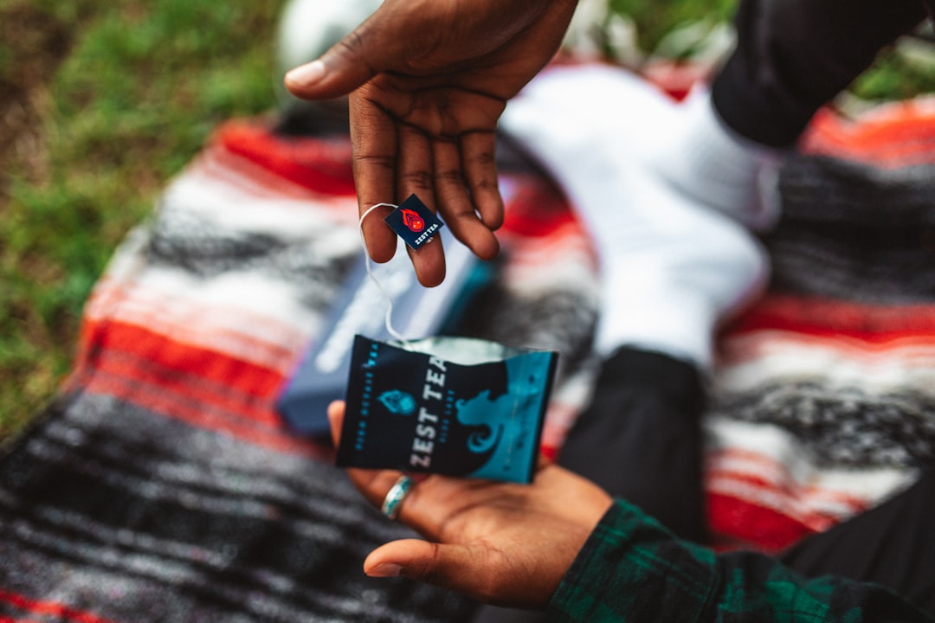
### From where the camera stands, is the surface at [96, 462] or the teal tea packet closer? Tell me briefly.
The teal tea packet, by the look of it.

### Tell me how far into the scene the tea bag tag sits, measured from the camera. Tell me briefly.
About 39.5 cm.

### How much farther from the camera is the surface at [108, 399] than the tea bag string at pixel [373, 275]? Tell me briefly.
Close to 17.4 cm.

### If I'm looking through this camera, how far away is the surface at [277, 355]? Tell me briefly.
Maybe 63.1 cm.

### What's the depth to the surface at [379, 407]? Tell me briefly.
Roughly 43.6 cm from the viewpoint.

### What's the 3D distance the teal tea packet at pixel [445, 408] to the tea bag string at pixel [373, 275]? Tell me briefly.
Approximately 6.1 cm.

